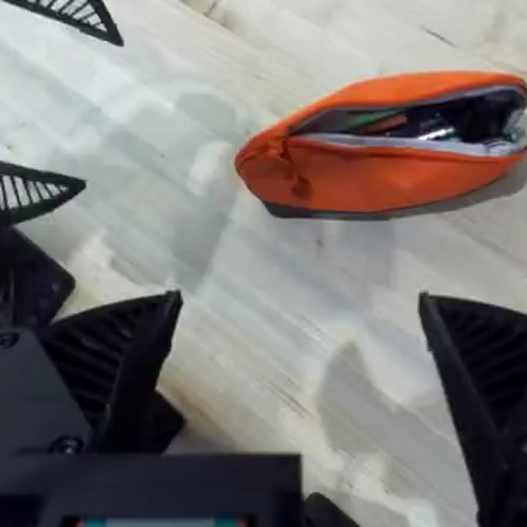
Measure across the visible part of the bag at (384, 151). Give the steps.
True size ≈ 10.4 cm
Edge pixels: (376, 78), (392, 212)
Size in pixels = √((392 − 376)² + (212 − 78)²) = 135 px
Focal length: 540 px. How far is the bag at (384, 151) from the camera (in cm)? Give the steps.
Depth = focal length × true size ÷ size in pixels = 540 × 10.4 ÷ 135 = 41.6 cm
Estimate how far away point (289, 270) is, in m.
0.479
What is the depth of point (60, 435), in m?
0.112
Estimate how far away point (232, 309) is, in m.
0.487
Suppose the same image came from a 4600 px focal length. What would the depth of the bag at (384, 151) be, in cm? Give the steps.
Depth = focal length × true size ÷ size in pixels = 4600 × 10.4 ÷ 135 = 354.4 cm
